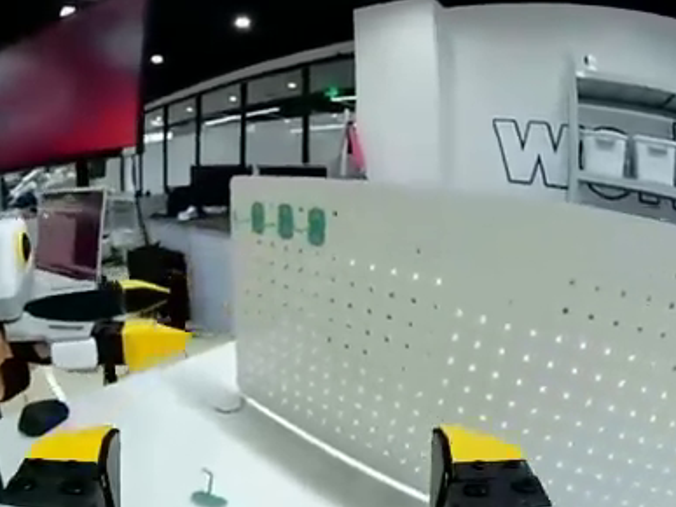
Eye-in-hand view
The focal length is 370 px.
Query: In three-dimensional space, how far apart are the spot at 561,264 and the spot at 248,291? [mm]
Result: ~414 millimetres
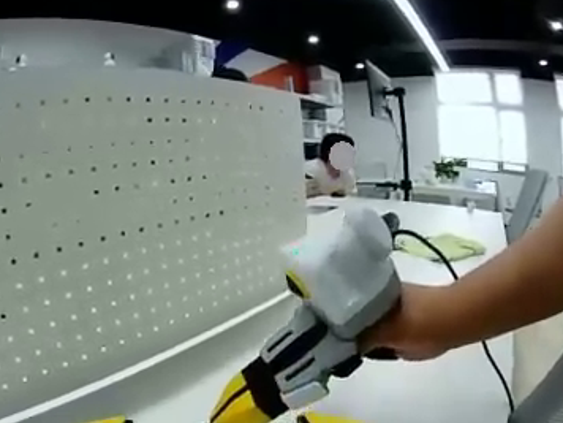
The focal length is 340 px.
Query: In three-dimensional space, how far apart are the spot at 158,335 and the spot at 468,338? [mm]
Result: ~357 millimetres
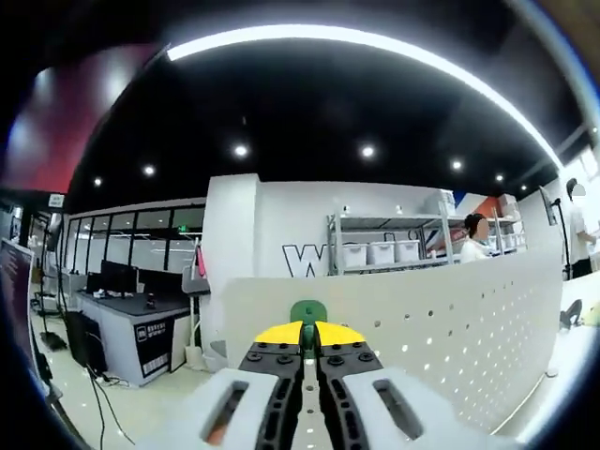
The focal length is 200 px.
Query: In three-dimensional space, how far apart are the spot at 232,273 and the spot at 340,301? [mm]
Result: ~2284 millimetres
